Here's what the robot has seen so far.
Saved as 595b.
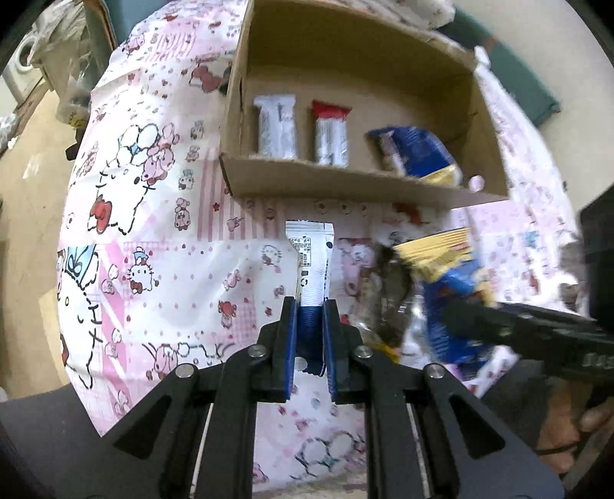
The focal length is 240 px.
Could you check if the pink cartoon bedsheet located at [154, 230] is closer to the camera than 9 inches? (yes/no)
yes

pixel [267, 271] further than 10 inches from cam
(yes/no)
no

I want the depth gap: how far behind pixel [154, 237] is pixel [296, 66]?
Estimated 2.2 inches.

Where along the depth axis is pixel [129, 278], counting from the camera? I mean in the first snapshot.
It's roughly 6.1 inches from the lens.

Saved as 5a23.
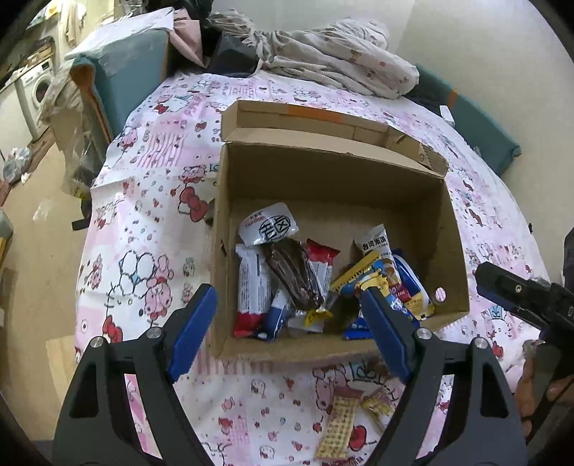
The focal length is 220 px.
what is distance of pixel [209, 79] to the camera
Somewhere near 22.7 inches.

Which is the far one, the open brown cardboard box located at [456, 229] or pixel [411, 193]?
pixel [411, 193]

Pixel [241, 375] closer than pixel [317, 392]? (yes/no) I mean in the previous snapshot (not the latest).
yes

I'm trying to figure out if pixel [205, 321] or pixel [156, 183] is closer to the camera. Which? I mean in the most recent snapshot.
It's pixel [205, 321].

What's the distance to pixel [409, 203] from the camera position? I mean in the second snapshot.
11.9 inches from the camera.

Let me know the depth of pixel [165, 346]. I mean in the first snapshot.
Roughly 5.9 inches.

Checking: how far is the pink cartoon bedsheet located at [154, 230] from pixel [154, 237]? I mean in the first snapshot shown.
Around 0.2 inches, point to point.

